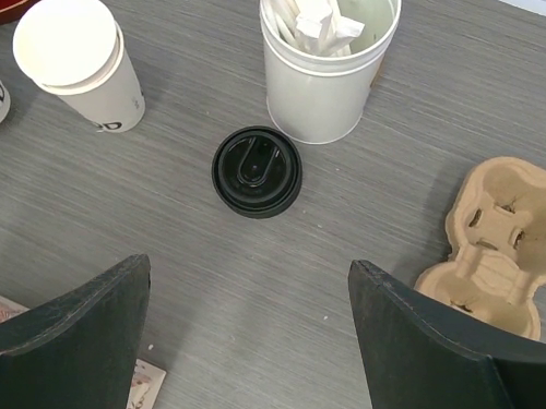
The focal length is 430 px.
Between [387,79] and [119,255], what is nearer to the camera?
[119,255]

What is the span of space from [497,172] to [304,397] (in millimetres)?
274

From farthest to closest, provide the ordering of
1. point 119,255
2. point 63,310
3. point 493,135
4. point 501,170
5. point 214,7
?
1. point 214,7
2. point 493,135
3. point 119,255
4. point 501,170
5. point 63,310

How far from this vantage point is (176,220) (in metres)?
0.44

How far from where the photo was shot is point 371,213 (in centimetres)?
44.1

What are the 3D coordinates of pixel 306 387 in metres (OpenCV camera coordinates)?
(0.031, 0.173, 0.398)

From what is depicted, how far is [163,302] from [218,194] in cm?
12.2

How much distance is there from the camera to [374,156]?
0.46m

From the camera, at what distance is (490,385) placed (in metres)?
0.06

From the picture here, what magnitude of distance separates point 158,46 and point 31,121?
0.554 feet

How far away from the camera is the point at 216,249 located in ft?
1.42

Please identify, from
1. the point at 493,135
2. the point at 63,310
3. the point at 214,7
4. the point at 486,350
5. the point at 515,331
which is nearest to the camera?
the point at 486,350

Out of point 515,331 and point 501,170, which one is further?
point 501,170

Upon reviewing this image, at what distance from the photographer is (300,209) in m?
0.44

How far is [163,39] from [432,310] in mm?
484

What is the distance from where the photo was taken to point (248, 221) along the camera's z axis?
44.0cm

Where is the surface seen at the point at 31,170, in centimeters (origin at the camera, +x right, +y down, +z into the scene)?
(-26.6, -3.7, 45.8)

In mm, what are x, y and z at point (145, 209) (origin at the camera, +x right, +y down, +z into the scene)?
(-134, 6, 445)

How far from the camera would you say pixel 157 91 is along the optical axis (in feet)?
1.58

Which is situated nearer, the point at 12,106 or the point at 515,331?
the point at 515,331

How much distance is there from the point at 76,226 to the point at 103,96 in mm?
145

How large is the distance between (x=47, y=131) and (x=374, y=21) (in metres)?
0.36

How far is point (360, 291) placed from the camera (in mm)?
134
